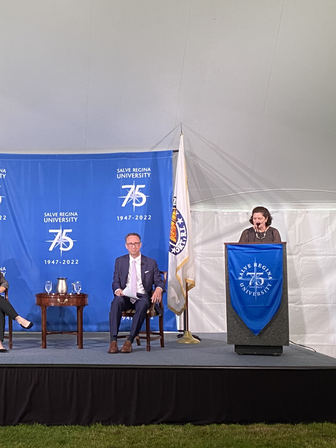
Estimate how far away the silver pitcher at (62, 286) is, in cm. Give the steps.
Edges: (62, 277), (62, 294)
Real size ≈ 16.4 cm
Apparent size = 294 − 277 = 17 px
Focal length ≈ 490 px
Depth = focal length × real size ÷ apparent size = 490 × 16.4 ÷ 17 = 472.7 cm
